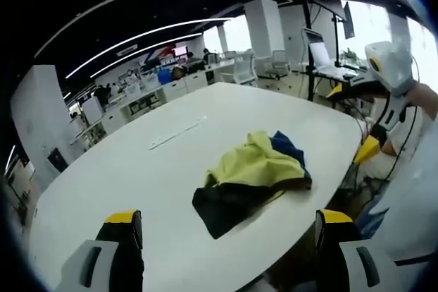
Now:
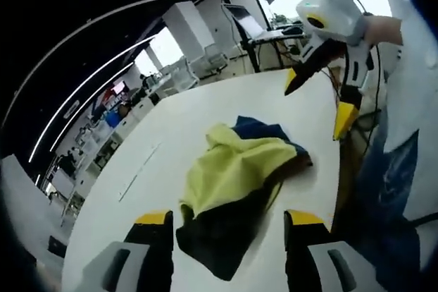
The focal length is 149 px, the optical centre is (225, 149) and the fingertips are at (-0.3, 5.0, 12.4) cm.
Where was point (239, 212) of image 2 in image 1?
[248, 195]
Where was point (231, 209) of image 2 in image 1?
[244, 190]
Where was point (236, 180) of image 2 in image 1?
[256, 174]
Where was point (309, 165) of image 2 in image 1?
[308, 188]
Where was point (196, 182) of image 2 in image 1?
[227, 163]
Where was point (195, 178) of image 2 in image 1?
[227, 160]
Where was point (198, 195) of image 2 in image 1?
[226, 172]
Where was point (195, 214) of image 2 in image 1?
[219, 182]
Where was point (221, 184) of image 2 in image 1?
[245, 172]
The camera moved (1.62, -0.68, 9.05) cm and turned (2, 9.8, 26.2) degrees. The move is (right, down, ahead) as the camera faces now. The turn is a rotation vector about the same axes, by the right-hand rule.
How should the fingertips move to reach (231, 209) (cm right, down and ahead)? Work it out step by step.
In image 1: (244, 190)
Lens distortion: too large to triangulate
Depth ~ 18.6 cm
Right of the camera ~ 0.8 cm
Down from the camera ~ 7.8 cm
Offset = (right, down, depth) - fingertips = (0.8, 7.8, 18.6) - (-0.3, 5.0, 12.4) = (1.1, 2.8, 6.2) cm
If I closed now, would that point be between the fingertips? no
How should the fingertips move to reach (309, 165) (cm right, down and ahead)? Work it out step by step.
In image 1: (308, 188)
Lens distortion: too large to triangulate
Depth ~ 20.7 cm
Right of the camera ~ 13.2 cm
Down from the camera ~ 2.5 cm
Offset = (right, down, depth) - fingertips = (13.2, 2.5, 20.7) - (-0.3, 5.0, 12.4) = (13.5, -2.5, 8.3) cm
If I closed now, would that point be between the fingertips? no
